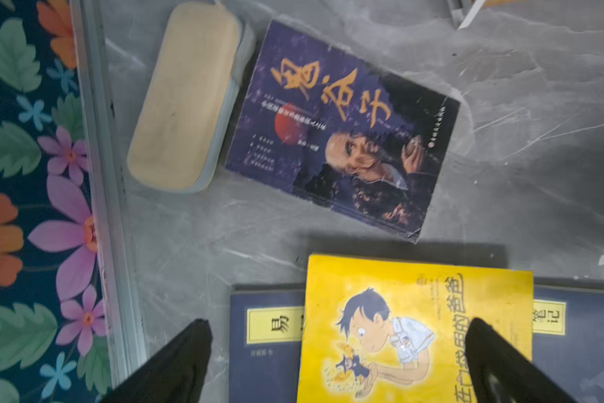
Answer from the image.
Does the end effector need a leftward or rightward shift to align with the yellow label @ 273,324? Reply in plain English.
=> To reach the yellow label @ 273,324, the hand has to go left.
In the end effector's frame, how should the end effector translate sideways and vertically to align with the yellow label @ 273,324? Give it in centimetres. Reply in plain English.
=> The alignment correction needed for the yellow label @ 273,324 in the gripper's own frame is 6.2 cm to the left and 13.8 cm down.
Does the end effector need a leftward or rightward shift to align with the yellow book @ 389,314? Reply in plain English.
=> To reach the yellow book @ 389,314, the hand has to go right.
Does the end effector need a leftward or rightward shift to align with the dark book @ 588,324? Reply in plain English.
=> To reach the dark book @ 588,324, the hand has to go right.
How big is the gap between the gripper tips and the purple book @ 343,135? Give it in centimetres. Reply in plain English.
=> Straight-line range from the fingertips to the purple book @ 343,135: 20.0 cm.
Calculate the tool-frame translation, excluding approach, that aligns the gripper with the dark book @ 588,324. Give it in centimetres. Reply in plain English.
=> Aligning the claw with the dark book @ 588,324 in the tool frame takes 24.8 cm to the right and 14.0 cm down.
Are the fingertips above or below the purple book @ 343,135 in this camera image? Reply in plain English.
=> The fingertips appear below the purple book @ 343,135 in the camera image.
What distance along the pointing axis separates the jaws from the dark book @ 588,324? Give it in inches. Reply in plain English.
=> In the pointing direction, the distance still to close between the jaws and the dark book @ 588,324 is 4.2 in.
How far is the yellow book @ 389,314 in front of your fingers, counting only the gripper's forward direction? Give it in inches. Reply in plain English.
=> The axial distance from the jaws to the yellow book @ 389,314 is 4.0 in.
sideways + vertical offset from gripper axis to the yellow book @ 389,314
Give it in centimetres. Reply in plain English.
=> In the gripper's frame, pointing the fingers straight at the yellow book @ 389,314 calls for a shift of 4.8 cm to the right and 11.9 cm down.
